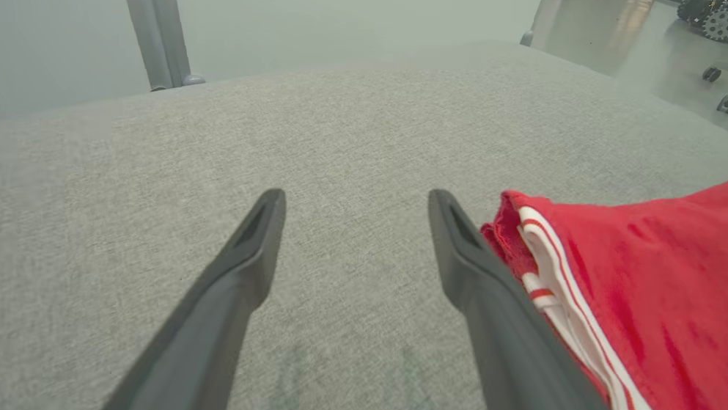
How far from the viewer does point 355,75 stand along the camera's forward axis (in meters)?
0.35

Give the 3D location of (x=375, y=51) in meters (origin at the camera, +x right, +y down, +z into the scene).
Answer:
(0.026, -0.334, 0.767)

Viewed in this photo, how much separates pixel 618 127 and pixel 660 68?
79.19 inches

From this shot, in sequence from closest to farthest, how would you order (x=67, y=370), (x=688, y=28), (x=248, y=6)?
(x=67, y=370) → (x=248, y=6) → (x=688, y=28)

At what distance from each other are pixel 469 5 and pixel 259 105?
75.3 cm

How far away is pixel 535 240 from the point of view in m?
0.16

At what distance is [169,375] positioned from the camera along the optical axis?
0.196 feet

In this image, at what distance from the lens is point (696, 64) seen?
74.64 inches

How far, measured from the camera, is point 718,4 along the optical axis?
220.4 centimetres

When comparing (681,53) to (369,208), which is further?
(681,53)

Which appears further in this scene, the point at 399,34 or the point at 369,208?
the point at 399,34

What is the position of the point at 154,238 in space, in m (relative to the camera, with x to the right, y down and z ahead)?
(-0.104, 0.017, 0.174)

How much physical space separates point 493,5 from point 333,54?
462mm

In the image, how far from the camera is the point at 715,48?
217.6 centimetres

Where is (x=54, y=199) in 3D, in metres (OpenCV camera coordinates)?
(-0.169, -0.003, 0.184)

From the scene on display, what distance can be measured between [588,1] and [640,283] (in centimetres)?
353.4

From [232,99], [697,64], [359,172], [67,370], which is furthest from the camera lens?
[697,64]

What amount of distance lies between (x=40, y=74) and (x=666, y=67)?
2.47 meters

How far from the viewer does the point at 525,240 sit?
0.17m

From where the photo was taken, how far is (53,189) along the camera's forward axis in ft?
0.62

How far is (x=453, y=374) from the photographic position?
0.491 feet

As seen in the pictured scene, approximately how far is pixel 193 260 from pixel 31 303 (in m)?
0.07

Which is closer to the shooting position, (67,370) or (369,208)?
(67,370)
